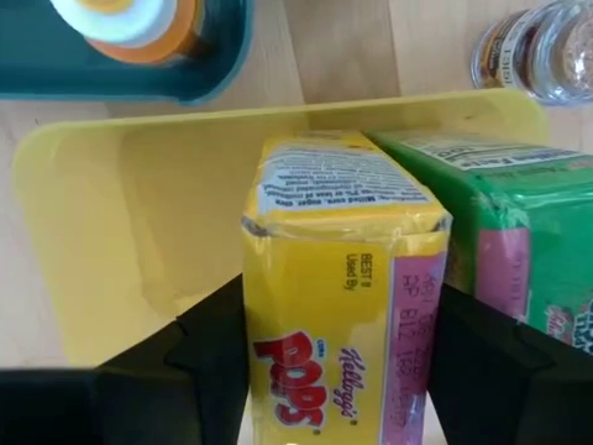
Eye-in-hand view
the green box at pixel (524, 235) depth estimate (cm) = 8.8
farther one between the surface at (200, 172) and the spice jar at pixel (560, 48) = surface at (200, 172)
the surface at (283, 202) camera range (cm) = 7.7
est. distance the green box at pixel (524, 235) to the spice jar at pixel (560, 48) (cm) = 9.7
